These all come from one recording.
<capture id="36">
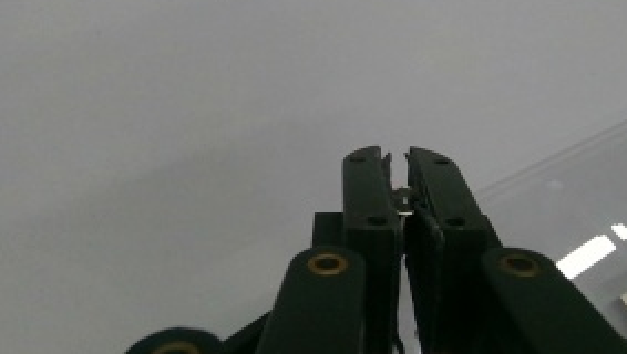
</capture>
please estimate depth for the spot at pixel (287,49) 180 mm
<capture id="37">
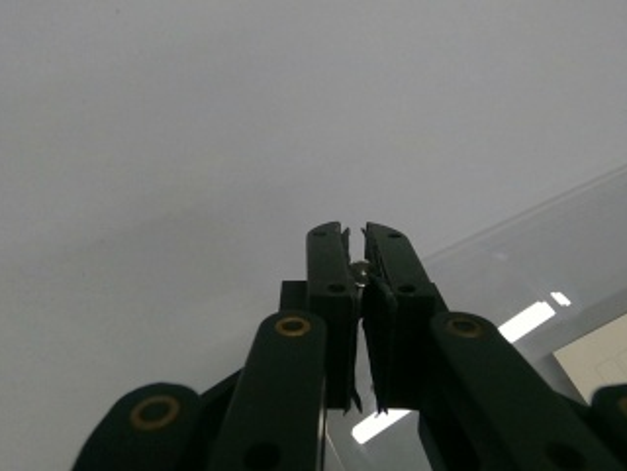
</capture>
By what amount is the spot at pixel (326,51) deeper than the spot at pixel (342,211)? 26 mm
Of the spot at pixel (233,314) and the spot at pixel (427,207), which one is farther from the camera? the spot at pixel (427,207)
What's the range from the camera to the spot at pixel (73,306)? 137 mm
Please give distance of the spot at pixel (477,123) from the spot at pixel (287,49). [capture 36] 76 mm
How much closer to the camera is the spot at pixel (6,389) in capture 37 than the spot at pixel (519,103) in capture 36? 49 mm
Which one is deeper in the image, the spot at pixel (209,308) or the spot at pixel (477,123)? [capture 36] the spot at pixel (477,123)
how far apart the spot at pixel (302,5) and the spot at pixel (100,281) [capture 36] 122 mm
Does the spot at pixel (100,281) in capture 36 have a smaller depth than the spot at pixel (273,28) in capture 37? yes
